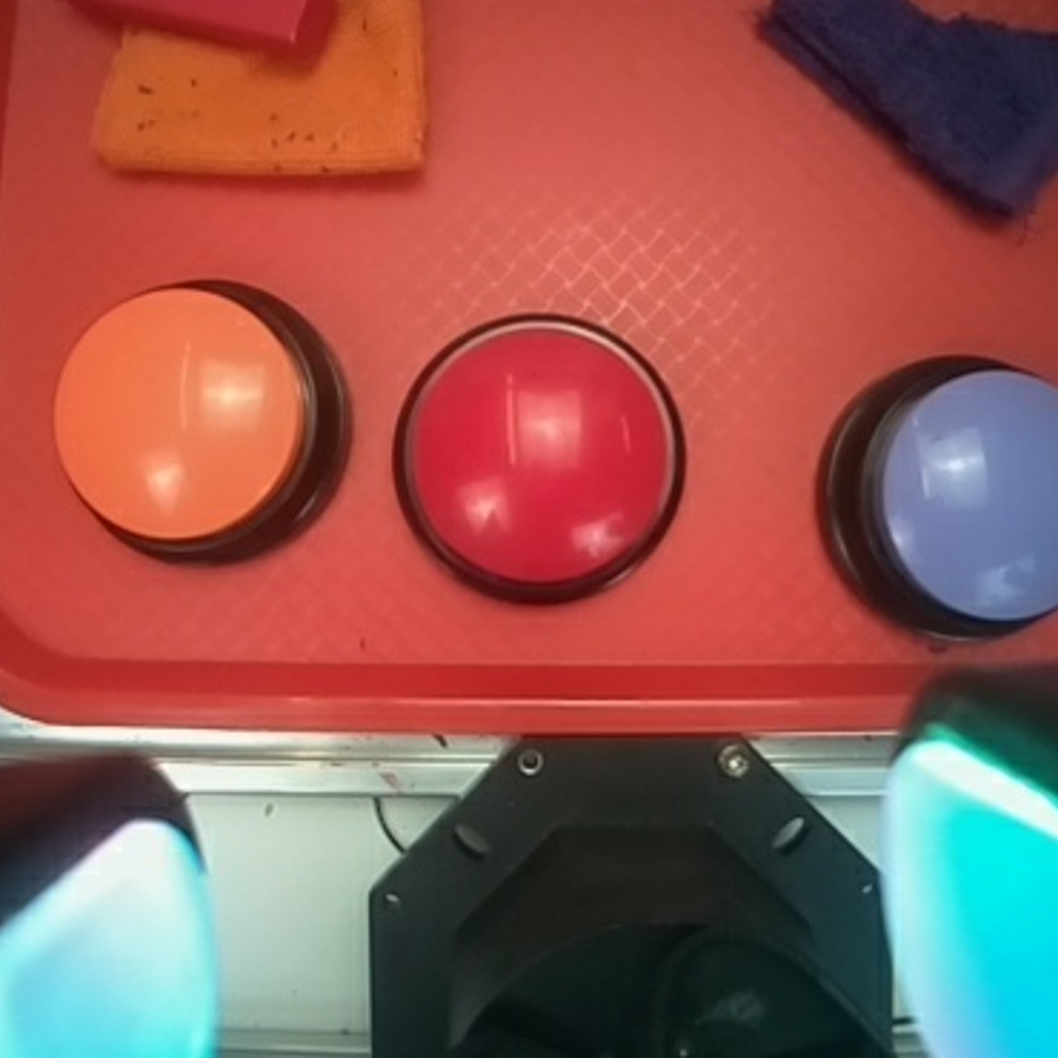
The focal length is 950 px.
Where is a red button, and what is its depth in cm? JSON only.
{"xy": [536, 453], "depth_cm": 25.5}
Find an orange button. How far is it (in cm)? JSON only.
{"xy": [187, 418], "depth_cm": 25.4}
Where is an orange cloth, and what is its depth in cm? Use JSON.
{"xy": [275, 64], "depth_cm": 28.5}
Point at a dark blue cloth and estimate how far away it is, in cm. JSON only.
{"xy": [962, 87], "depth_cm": 27.9}
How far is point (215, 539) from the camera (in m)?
0.26
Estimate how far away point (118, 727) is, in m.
0.28
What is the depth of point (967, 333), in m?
0.29
